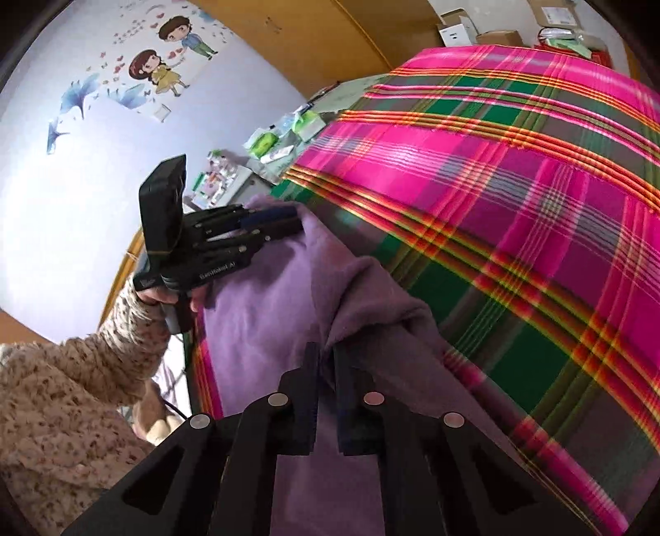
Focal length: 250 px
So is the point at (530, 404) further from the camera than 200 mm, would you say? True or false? False
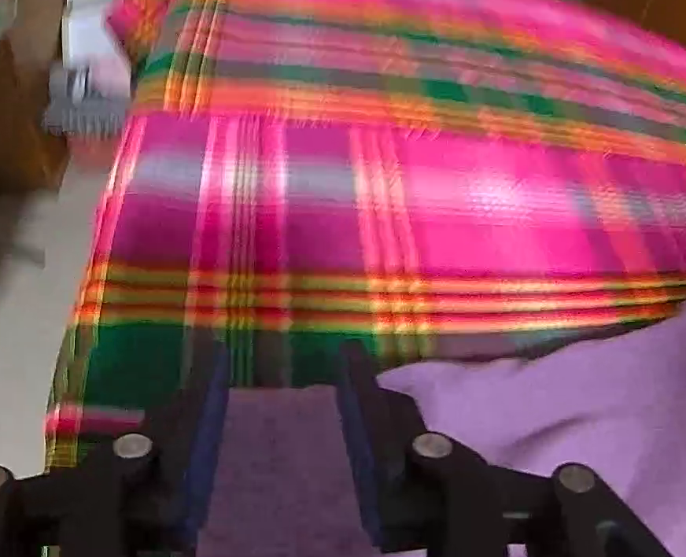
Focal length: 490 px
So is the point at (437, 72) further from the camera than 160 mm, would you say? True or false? True
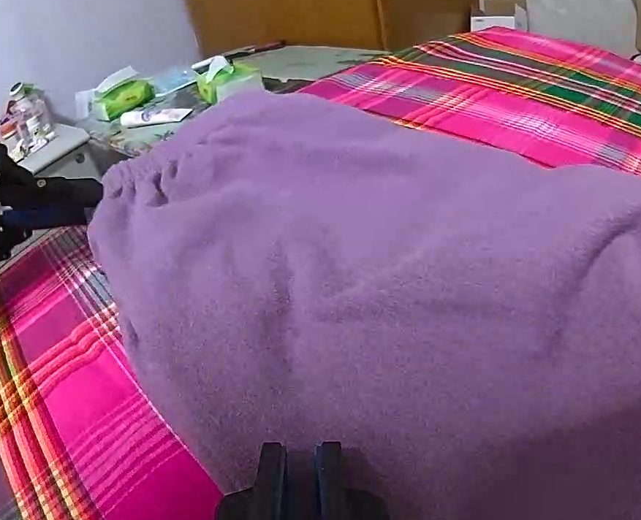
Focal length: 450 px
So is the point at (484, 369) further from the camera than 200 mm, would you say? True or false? False
